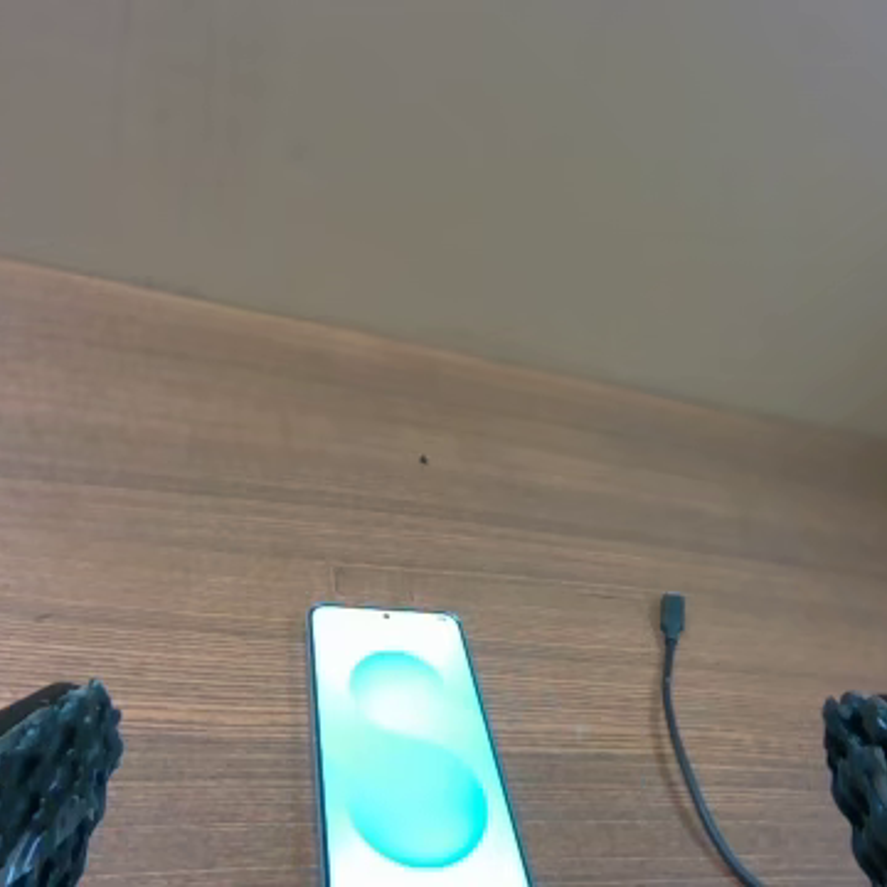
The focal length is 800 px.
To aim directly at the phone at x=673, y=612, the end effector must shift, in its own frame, down.
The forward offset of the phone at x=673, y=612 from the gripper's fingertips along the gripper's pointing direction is 10.8 inches.
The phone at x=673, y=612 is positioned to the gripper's right.
